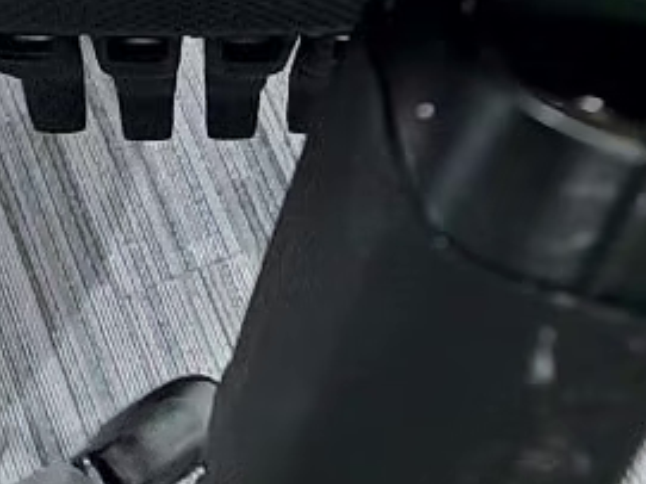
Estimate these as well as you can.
Question: Identify the one closer to the camera: point 39,10 or point 67,156.
A: point 67,156
B: point 39,10
Answer: B

Question: Using depth, how far is point 39,10 from point 67,156?
A: 1.145 meters
B: 2.329 meters
C: 0.563 meters
Answer: C

Question: I need to know which is nearer the camera, point 361,349 or point 172,432.
A: point 361,349
B: point 172,432
Answer: A

Question: Tell me the distance from the viewpoint to point 587,416.
A: 0.057 meters
B: 0.126 meters
C: 0.026 meters
D: 0.277 meters
Answer: A

Question: Compute the depth of point 108,15 in camera coordinates.
A: 0.039 meters
B: 0.055 meters
C: 0.027 meters
D: 0.079 meters
Answer: D

Question: Determine the distance from point 587,416 to point 172,432.
A: 1.098 meters
B: 0.279 meters
C: 0.553 meters
Answer: C

